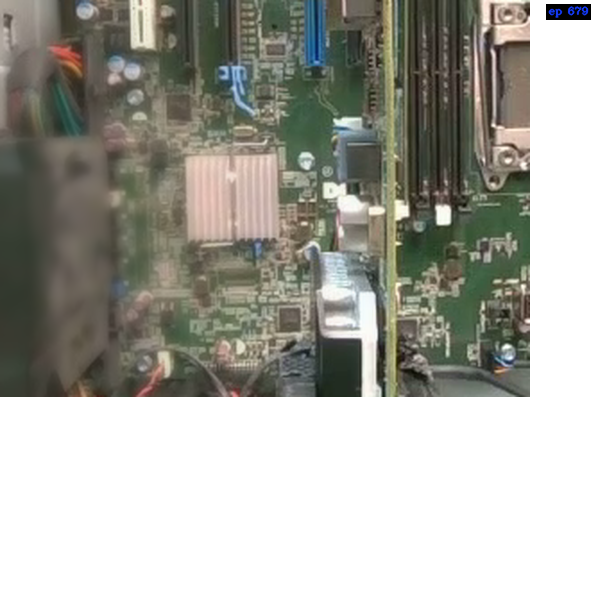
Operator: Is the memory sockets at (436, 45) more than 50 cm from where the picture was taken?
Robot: No
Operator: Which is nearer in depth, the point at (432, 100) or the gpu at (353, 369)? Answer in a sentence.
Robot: Between the point at (432, 100) and the gpu at (353, 369), the one that comes first in depth is the gpu at (353, 369).
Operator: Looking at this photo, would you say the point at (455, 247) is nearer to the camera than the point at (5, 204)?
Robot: No
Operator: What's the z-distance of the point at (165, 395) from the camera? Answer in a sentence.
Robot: Seen from the camera, the point at (165, 395) lies at a depth of 36.2 cm.
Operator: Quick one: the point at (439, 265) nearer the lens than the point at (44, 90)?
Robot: No
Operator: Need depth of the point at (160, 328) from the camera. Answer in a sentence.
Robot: The point at (160, 328) is at a depth of 35.9 cm.
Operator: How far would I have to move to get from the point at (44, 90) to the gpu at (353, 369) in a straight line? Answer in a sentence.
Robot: Measured point to point, the point at (44, 90) and the gpu at (353, 369) are 20.4 cm apart.
